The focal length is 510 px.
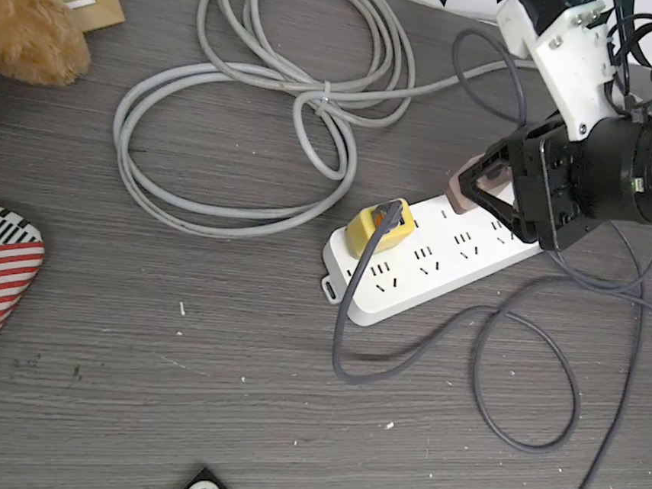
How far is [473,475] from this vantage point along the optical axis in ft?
1.233

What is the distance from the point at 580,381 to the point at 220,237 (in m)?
0.332

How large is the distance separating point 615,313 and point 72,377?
1.522 feet

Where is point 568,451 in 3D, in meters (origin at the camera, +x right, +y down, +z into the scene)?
(0.206, 0.164, 0.397)

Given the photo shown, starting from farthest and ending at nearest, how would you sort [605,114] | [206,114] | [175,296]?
[206,114], [175,296], [605,114]

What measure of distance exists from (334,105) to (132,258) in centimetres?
21.8

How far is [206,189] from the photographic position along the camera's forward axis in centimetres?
44.0

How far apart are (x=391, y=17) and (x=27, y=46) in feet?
1.101

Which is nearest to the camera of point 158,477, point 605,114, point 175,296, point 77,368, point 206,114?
point 605,114

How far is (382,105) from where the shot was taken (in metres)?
0.524

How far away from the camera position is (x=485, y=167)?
349 millimetres

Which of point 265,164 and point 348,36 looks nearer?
point 265,164

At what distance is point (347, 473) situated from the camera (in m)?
0.363

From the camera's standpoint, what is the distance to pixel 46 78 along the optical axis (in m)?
0.429

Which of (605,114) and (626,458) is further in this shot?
(626,458)

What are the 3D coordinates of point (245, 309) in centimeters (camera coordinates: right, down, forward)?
(-5.8, 4.8, 40.3)

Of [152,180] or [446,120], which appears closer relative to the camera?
[152,180]

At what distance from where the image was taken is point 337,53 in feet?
1.762

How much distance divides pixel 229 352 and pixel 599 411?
1.054ft

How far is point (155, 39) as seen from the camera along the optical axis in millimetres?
497

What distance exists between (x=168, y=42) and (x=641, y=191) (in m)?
0.413

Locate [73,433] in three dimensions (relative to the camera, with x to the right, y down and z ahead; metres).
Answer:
(-0.159, 0.115, 0.348)

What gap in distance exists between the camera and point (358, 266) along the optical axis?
36.6 cm
